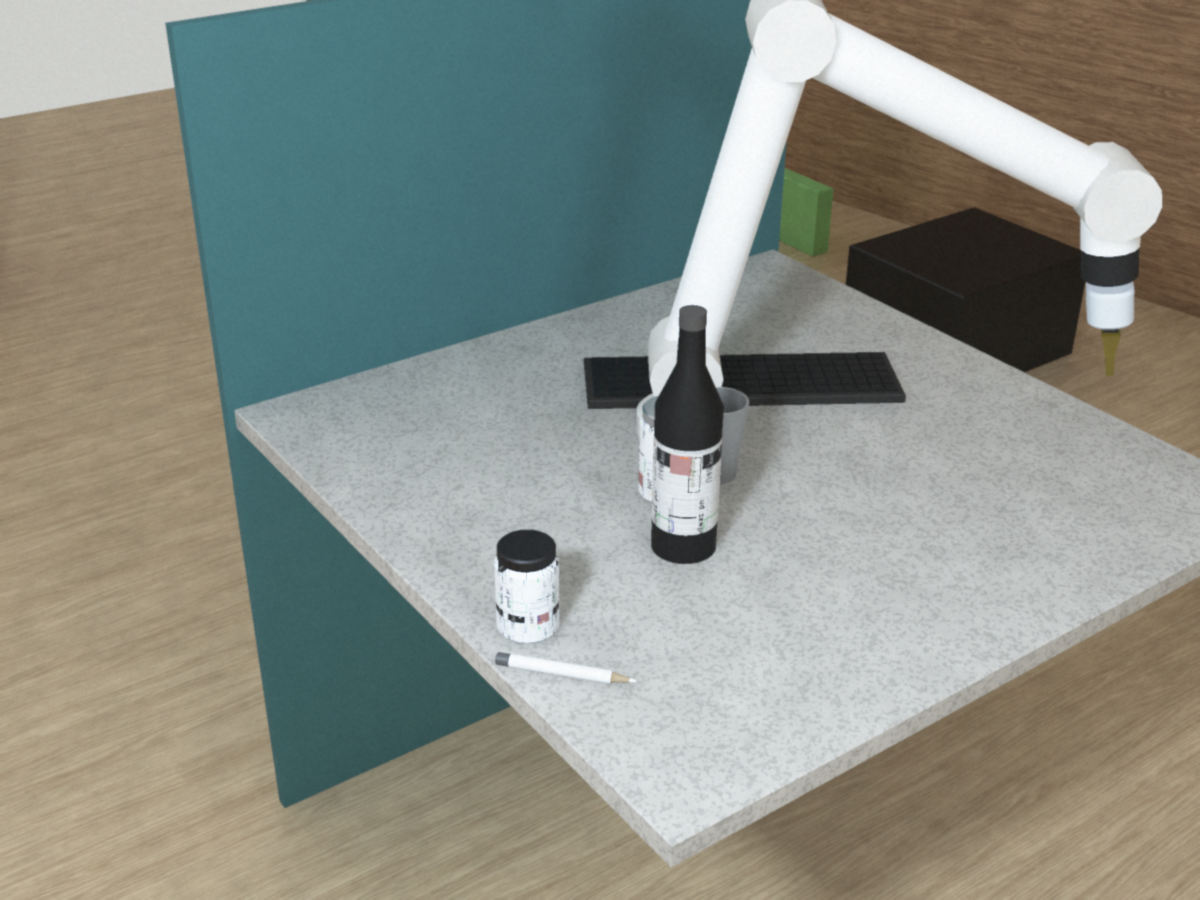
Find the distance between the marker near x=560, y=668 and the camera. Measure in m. 1.49
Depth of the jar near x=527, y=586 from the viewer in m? 1.50
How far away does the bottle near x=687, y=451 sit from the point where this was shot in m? 1.59
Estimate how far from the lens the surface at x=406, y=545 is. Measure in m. 1.70
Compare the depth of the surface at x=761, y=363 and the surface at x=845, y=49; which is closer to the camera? surface at x=845, y=49
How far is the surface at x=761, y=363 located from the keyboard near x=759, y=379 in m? 0.05
